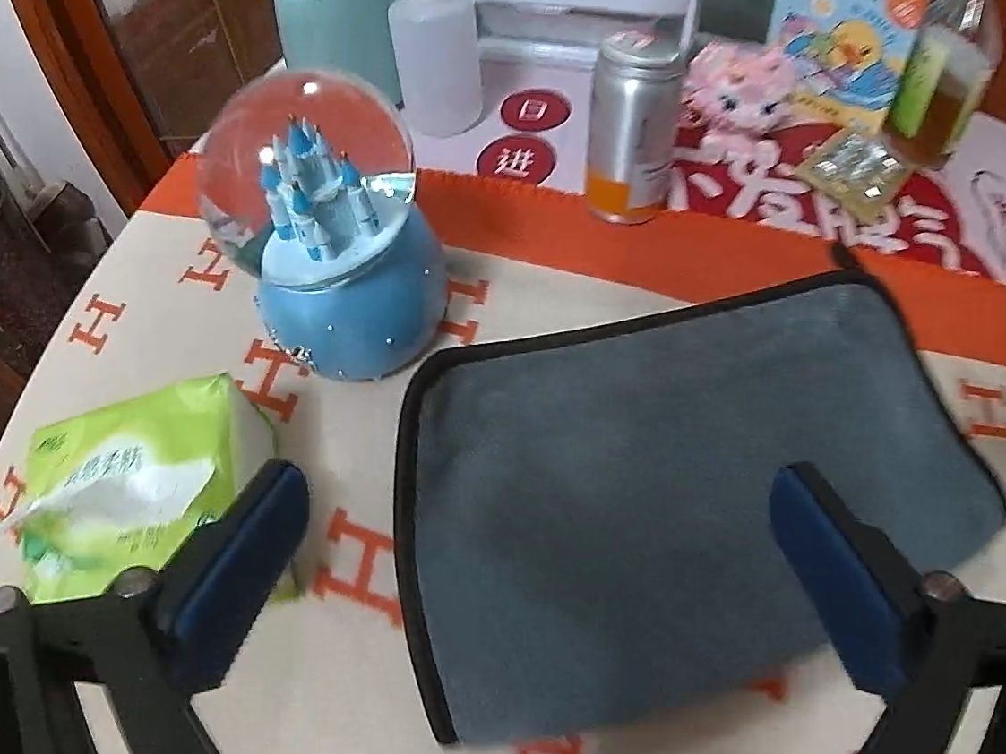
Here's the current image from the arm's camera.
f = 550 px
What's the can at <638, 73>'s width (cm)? 4.9 cm.
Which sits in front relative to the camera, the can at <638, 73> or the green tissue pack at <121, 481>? The green tissue pack.
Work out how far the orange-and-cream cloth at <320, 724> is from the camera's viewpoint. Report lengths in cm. 17.7 cm.
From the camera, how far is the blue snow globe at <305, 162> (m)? 0.211 m.
